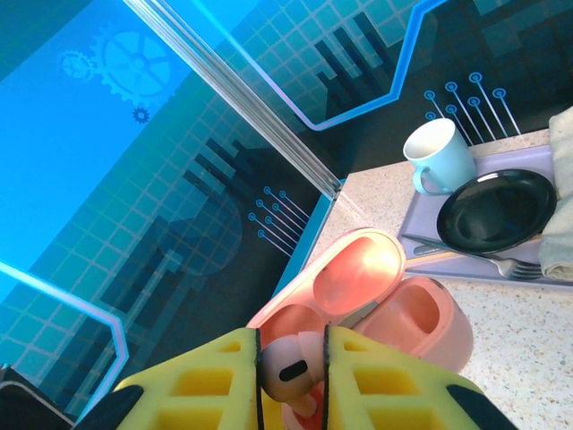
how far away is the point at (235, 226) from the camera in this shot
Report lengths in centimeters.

About 74.3 cm.

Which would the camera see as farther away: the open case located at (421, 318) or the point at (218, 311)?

The point at (218, 311).

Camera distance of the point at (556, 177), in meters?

About 0.446 m.

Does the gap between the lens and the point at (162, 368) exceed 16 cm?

No.

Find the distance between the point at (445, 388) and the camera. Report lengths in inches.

About 2.4 in.

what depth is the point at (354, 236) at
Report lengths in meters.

About 0.100 m.

